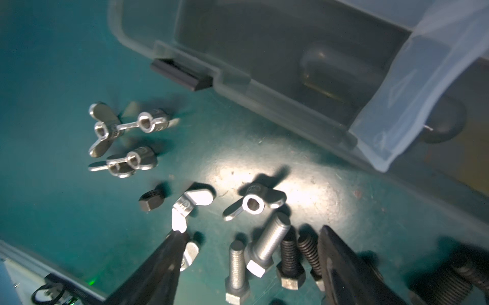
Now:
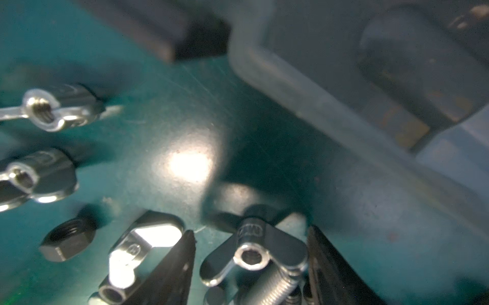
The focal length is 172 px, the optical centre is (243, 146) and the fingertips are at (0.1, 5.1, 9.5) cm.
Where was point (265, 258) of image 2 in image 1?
[261, 204]
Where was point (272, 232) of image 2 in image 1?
[267, 190]
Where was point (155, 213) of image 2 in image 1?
[198, 184]
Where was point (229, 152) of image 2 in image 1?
[236, 139]
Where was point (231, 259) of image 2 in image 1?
[240, 206]
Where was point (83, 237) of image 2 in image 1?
[159, 198]
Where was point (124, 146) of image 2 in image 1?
[180, 141]
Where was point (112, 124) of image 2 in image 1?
[174, 128]
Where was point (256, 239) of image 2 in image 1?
[255, 192]
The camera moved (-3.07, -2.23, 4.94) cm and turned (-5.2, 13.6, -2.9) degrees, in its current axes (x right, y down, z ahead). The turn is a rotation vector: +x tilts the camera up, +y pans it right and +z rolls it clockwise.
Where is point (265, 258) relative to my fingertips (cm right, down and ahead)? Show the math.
Same point in image 1: (261, 204)
Lens distortion: small
Without the rotation = (261, 204) rotated by (5.2, -13.6, 2.9) degrees = (218, 187)
Shift in y = 187 - 258 = -71 px
Pixels from centre = 187 - 146 = 41 px
Depth = (focal length * move down - pixels from centre * move ahead) / shift = (172 * (-2.23) - 41 * 4.94) / (-71) = (-383.56 - 202.54) / (-71) = -586.1 / (-71) = 8.3 cm
Right of the camera: about 1.1 cm
Down from the camera: about 5.0 cm
Offset = (right, down, depth) - fingertips = (1.1, 5.0, 8.3) - (0.1, 5.1, 9.5) = (1.0, -0.1, -1.2) cm
Between the fingers? yes
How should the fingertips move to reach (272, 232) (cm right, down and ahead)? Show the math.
Same point in image 1: (267, 190)
Lens distortion: small
Without the rotation = (267, 190) rotated by (5.2, -13.6, 2.9) degrees = (224, 174)
Shift in y = 174 - 232 = -58 px
Pixels from centre = 174 - 146 = 28 px
Depth = (focal length * move down - pixels from centre * move ahead) / shift = (172 * (-2.23) - 28 * 4.94) / (-58) = (-383.56 - 138.32) / (-58) = -521.88 / (-58) = 9.0 cm
Right of the camera: about 1.5 cm
Down from the camera: about 4.2 cm
Offset = (right, down, depth) - fingertips = (1.5, 4.2, 9.0) - (0.1, 5.1, 9.5) = (1.4, -0.9, -0.5) cm
Between the fingers? maybe
